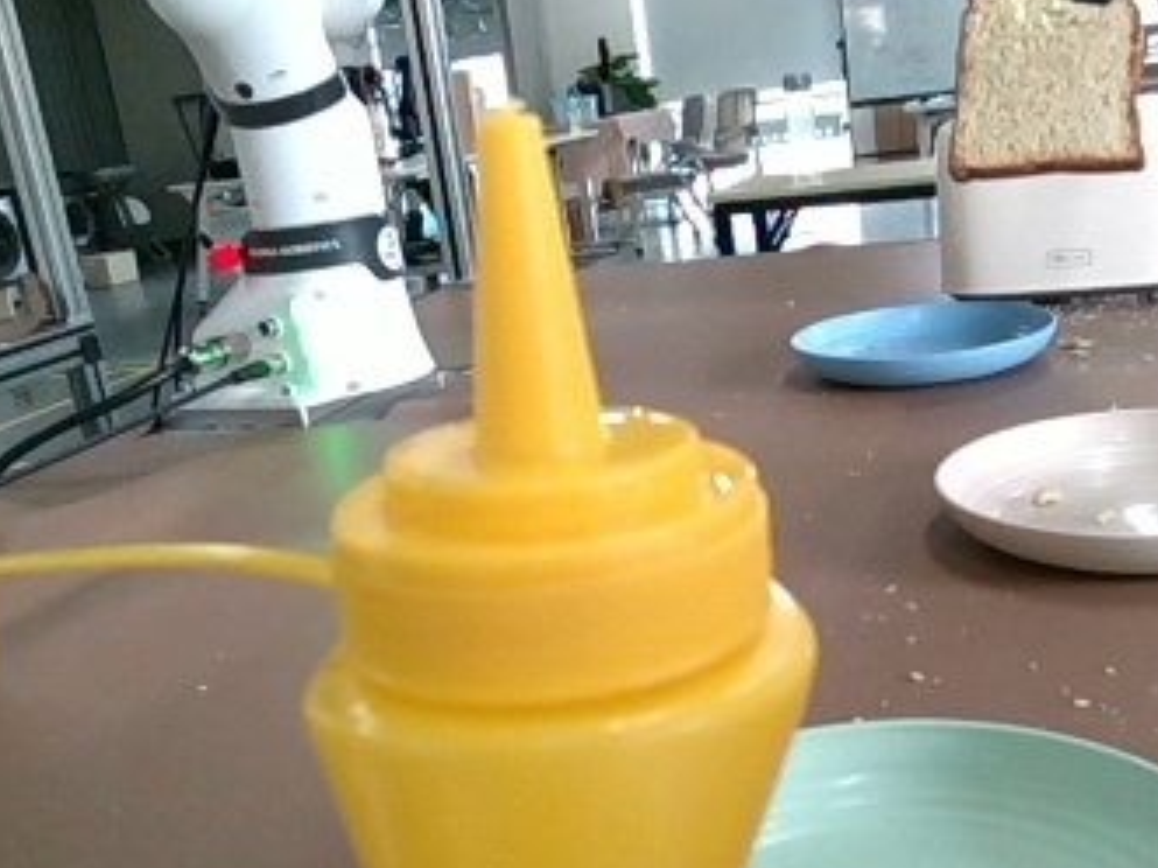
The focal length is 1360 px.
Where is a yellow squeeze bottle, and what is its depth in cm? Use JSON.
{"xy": [565, 677], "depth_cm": 9.7}
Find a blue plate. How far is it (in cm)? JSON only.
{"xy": [876, 351], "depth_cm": 103.5}
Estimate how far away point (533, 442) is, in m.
0.099
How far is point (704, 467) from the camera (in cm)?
10.6
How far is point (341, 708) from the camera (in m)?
0.102
